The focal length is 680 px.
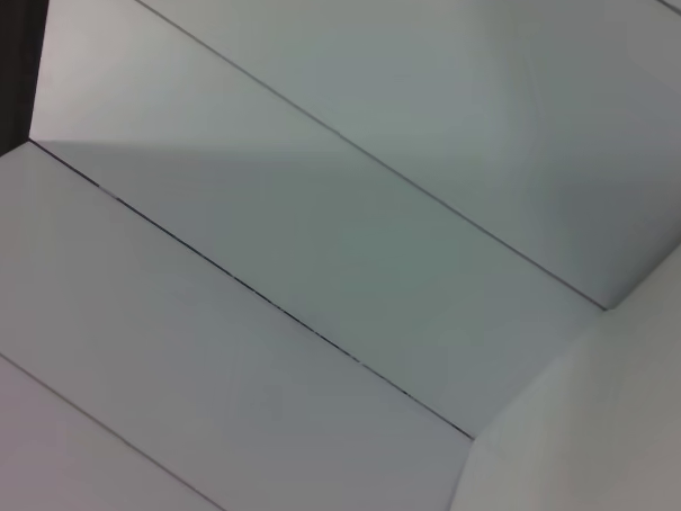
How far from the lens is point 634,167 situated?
0.929m

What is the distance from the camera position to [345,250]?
1.171m

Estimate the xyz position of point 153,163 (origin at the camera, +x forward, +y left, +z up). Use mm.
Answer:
(1216, 331, 163)

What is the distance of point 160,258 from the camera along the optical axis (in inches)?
50.20

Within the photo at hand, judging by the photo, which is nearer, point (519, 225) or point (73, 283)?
point (519, 225)

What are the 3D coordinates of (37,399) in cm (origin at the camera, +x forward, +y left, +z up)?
(105.1, 46.0, -21.9)

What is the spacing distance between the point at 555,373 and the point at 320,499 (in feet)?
1.418

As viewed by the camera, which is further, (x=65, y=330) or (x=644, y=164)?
(x=65, y=330)

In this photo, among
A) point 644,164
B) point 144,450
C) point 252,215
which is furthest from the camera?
point 252,215

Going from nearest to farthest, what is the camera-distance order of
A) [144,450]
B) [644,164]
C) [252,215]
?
[644,164] → [144,450] → [252,215]

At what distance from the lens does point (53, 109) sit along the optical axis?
123.2cm

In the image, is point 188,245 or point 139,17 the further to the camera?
point 188,245

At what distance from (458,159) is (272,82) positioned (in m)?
0.307

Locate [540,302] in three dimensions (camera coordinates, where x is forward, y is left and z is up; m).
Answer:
(1.088, -0.320, -0.075)

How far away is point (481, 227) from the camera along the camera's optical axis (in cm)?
105.7

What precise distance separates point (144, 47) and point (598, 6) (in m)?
0.678

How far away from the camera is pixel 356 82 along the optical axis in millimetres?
1001

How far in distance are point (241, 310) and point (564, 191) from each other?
2.023ft

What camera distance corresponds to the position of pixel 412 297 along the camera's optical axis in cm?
117.3

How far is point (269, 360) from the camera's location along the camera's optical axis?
1.230 metres

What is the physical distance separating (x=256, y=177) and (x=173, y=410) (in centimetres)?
40.6

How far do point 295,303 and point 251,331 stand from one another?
0.096 meters

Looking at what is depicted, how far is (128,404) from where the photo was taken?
3.564 feet
